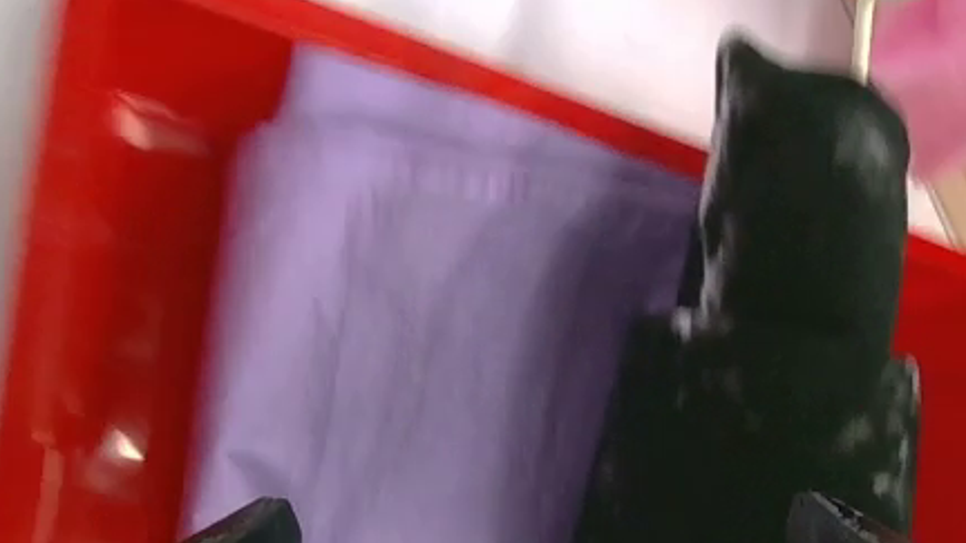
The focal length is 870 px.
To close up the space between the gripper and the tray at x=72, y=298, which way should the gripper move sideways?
Left
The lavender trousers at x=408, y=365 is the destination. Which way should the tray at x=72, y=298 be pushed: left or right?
Right
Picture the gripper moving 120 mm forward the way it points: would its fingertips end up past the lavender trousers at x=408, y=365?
Yes
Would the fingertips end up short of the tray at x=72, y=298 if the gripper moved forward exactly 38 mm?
Yes
